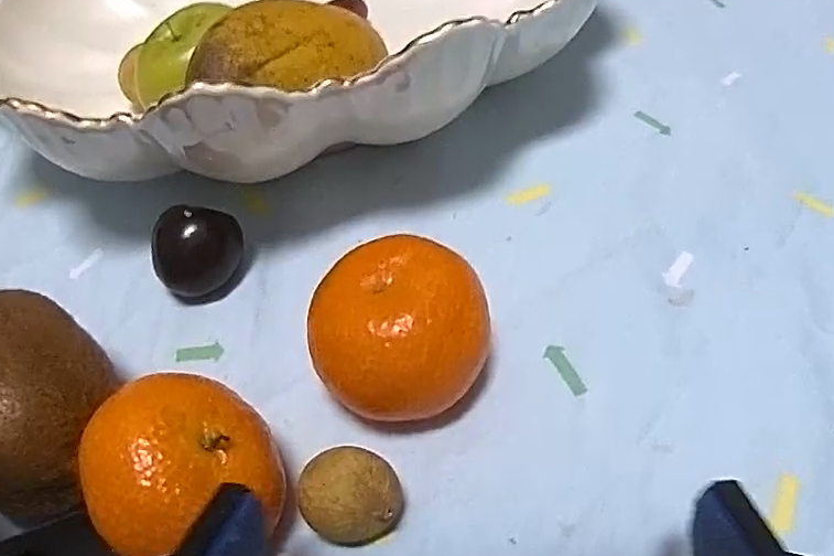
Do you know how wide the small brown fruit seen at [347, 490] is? 22 millimeters
